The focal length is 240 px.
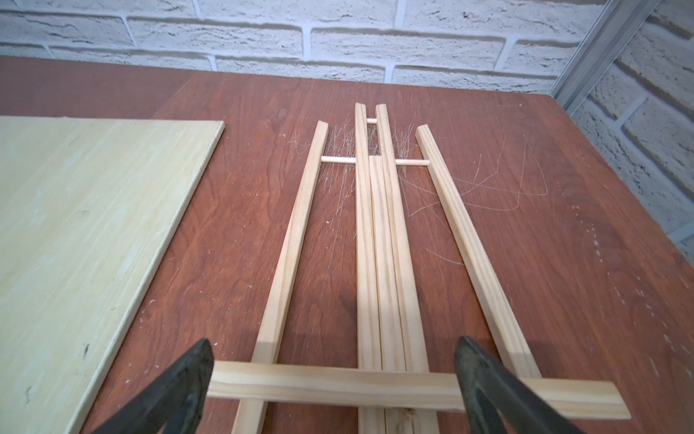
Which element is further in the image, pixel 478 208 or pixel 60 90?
pixel 60 90

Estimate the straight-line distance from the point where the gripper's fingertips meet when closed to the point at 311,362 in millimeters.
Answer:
82

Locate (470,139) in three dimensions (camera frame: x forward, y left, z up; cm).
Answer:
(31.2, -17.2, 8.9)

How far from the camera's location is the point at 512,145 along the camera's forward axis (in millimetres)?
307

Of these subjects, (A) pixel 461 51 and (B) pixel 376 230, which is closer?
(B) pixel 376 230

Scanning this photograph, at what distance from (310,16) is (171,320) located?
0.39 m

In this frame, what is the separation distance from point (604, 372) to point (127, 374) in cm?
31.5

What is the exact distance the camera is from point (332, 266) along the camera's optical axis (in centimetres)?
20.4

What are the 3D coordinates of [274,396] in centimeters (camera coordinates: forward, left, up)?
(13.0, 3.3, -9.1)

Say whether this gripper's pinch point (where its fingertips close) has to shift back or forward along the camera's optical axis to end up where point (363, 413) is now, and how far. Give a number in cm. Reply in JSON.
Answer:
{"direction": "forward", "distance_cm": 4.6}

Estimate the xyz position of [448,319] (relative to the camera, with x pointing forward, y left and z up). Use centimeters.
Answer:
(18.1, -8.4, -7.4)

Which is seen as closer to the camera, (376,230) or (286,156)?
(376,230)

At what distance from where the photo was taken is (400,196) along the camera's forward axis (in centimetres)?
23.9

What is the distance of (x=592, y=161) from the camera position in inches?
11.49

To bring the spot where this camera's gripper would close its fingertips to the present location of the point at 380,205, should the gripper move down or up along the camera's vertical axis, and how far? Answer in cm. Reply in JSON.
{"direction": "up", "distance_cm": 5.8}

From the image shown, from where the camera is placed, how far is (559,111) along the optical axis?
35.7 cm

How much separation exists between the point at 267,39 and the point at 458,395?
46.1 cm

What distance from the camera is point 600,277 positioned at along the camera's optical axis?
0.667 feet

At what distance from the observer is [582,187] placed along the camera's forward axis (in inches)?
10.43

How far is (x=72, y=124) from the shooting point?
313 millimetres

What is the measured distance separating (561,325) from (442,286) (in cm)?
8.7

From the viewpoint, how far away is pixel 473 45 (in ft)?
1.19

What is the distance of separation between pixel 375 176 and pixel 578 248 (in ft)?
0.64

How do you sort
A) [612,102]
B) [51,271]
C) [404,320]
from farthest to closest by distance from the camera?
[612,102] → [51,271] → [404,320]

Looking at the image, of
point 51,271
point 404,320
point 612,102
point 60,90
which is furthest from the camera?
point 60,90

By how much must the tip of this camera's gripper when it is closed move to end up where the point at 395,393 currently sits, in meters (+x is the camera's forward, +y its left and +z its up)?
(0.034, -0.031, -0.039)

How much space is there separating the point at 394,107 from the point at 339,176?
15.9cm
